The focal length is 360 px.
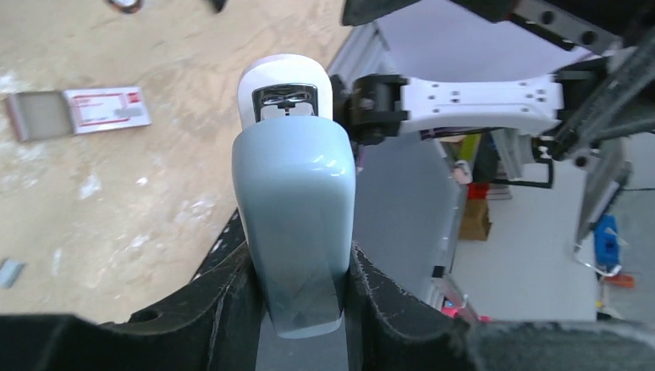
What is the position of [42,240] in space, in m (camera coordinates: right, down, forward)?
(-0.238, 0.045, 0.298)

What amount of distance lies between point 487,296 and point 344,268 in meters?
2.70

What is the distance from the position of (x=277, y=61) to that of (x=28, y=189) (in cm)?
29.9

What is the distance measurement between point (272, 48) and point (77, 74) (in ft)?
0.86

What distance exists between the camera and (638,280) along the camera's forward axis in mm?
2327

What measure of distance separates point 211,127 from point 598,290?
8.535 feet

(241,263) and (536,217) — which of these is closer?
(241,263)

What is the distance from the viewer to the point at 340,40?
2.150 ft

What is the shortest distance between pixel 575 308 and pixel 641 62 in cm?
259.2

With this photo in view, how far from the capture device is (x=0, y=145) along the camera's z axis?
282mm

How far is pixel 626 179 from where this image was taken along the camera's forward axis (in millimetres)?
611

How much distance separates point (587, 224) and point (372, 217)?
39.3 cm

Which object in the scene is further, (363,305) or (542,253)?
(542,253)

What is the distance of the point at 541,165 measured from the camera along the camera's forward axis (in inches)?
72.77

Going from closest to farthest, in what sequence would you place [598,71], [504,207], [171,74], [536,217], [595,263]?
1. [171,74]
2. [598,71]
3. [595,263]
4. [536,217]
5. [504,207]

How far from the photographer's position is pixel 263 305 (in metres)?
0.13

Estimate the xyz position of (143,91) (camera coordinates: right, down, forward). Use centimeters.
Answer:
(-19.2, -9.8, 37.3)

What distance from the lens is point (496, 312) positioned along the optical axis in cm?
237.1

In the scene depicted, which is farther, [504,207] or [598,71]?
[504,207]

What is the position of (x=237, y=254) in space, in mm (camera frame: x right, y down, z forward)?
(-29, 22, 117)

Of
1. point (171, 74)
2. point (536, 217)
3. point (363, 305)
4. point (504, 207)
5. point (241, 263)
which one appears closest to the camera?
point (363, 305)

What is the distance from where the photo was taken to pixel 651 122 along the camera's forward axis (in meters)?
0.14

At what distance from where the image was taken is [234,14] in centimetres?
47.3
